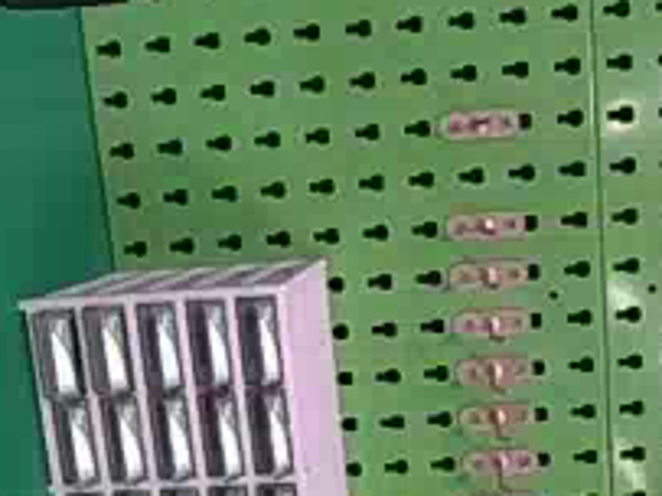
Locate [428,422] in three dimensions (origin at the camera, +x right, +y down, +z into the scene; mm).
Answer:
(104, 185, 737)

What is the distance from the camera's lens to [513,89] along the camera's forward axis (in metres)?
0.669

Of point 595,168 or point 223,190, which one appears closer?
point 595,168

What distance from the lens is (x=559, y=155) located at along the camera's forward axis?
26.30 inches

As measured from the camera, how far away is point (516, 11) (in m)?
0.689

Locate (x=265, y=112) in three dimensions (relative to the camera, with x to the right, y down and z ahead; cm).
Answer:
(-6.1, -13.4, 72.4)

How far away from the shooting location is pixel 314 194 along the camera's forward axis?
2.364ft

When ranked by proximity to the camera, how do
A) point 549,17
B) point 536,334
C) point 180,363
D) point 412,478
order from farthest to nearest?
point 412,478 → point 536,334 → point 549,17 → point 180,363

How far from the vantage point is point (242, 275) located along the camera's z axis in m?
0.663

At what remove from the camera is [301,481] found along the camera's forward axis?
59.9cm

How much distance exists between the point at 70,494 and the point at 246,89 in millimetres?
401

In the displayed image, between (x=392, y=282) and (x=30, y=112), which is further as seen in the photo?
(x=392, y=282)

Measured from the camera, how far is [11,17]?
2.144ft

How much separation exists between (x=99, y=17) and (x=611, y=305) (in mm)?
584

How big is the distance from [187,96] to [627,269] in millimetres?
483

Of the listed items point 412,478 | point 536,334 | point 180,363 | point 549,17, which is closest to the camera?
point 180,363

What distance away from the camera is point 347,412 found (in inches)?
29.46

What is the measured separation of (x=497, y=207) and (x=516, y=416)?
0.219 m

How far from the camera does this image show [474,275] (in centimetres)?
69.9

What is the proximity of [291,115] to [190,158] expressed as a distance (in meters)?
0.112

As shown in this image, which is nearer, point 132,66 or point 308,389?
point 308,389

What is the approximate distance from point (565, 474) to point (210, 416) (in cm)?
37.0

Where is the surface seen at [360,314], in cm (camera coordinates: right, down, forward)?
(3.2, 6.9, 73.2)
